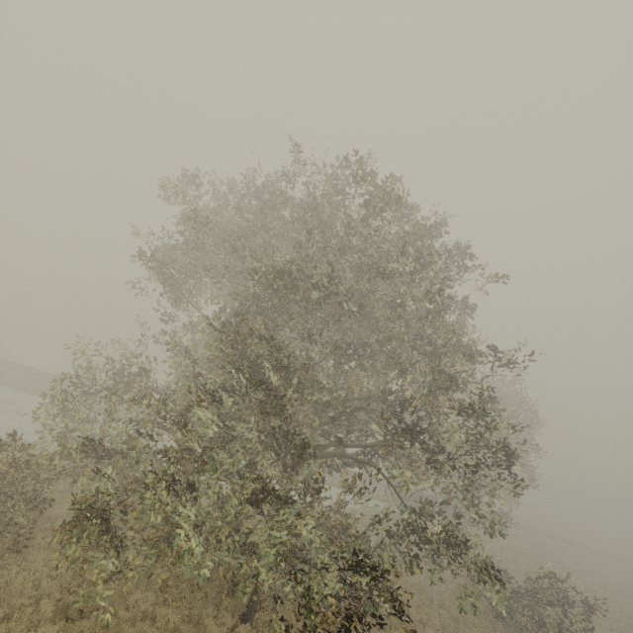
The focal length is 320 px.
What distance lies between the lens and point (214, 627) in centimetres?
916

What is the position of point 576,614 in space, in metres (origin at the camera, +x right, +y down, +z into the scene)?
(11.61, 13.33, 14.15)

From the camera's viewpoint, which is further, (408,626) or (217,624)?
(408,626)

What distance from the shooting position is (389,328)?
984 cm

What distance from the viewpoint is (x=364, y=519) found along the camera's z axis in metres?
22.4

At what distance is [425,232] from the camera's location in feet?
35.1

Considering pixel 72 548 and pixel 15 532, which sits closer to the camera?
pixel 72 548

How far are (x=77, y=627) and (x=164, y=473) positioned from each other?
5.47 metres

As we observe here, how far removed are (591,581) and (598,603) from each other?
72.7 ft

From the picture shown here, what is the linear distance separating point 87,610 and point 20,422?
15.9 meters

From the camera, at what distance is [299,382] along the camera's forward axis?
909 cm

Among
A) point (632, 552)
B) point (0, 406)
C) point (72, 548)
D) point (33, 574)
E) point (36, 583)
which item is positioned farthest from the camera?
point (632, 552)

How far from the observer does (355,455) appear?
36.6 feet

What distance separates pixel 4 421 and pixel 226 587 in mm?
17270

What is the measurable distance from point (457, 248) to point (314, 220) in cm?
543

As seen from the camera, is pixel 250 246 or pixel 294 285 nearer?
pixel 294 285

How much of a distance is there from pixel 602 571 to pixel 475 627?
109 feet

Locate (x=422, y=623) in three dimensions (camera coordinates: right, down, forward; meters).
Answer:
(4.60, 13.30, 13.70)

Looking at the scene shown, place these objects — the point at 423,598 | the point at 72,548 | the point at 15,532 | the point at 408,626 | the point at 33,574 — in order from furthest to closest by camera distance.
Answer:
the point at 423,598, the point at 408,626, the point at 15,532, the point at 33,574, the point at 72,548

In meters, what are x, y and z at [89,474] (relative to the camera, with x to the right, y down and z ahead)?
(-6.00, 4.17, 8.36)

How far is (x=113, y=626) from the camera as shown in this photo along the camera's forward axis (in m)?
8.46
